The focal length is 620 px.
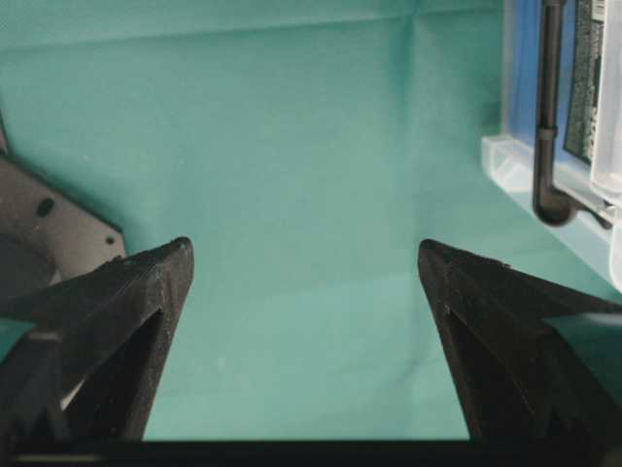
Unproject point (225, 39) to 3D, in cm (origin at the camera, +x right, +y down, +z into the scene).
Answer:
(-4.3, -10.8, 35.2)

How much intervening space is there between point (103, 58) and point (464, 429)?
0.381m

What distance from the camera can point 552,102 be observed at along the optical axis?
288mm

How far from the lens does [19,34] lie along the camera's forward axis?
13.26 inches

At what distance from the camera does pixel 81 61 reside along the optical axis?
0.346 meters

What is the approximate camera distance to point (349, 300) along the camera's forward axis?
1.415 feet

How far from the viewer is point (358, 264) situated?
1.381ft

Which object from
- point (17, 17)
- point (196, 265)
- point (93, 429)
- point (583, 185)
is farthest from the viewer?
point (196, 265)

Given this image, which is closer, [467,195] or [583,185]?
[583,185]

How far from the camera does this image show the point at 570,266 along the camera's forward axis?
445 millimetres

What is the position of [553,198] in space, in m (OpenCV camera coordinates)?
(0.125, -0.015, 0.305)

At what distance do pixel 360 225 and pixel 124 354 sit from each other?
286 millimetres

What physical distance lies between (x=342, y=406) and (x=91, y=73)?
294mm

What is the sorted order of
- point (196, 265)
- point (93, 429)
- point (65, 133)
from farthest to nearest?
1. point (196, 265)
2. point (65, 133)
3. point (93, 429)

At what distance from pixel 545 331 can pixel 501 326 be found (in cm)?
1.6

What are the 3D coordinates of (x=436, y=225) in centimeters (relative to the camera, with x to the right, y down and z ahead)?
(9.2, -0.3, 41.7)

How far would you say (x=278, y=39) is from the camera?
14.00 inches

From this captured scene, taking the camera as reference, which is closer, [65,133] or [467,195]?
[65,133]

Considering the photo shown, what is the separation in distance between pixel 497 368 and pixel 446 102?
10.93 inches

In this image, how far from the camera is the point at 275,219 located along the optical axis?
40.0 cm

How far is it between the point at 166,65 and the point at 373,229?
0.167 metres

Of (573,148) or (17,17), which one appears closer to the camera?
(573,148)

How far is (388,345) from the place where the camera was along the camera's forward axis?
45.2 cm
